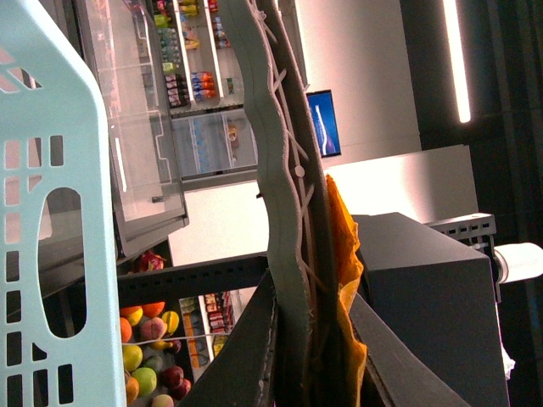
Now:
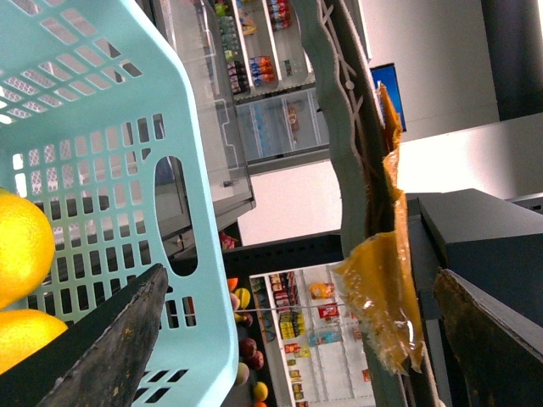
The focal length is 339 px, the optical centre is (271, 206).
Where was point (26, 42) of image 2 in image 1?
out of view
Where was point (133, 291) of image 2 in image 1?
on the gripper
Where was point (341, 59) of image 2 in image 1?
moved
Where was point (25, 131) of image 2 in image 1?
out of view
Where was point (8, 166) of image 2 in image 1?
out of view
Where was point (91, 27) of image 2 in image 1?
out of view
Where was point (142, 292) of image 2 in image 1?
on the gripper
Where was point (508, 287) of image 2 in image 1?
[427, 316]
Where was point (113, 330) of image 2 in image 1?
on the gripper
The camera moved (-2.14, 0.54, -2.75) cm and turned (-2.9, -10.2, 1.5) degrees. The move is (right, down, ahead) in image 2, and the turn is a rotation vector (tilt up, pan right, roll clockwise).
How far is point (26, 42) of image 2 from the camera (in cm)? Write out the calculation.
Match in image 1: out of view, so can't triangulate
Depth by eye ≈ 22.6 cm
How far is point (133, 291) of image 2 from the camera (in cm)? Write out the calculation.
Match in image 1: it moves with the camera, so can't triangulate
Depth by eye ≈ 8.2 cm
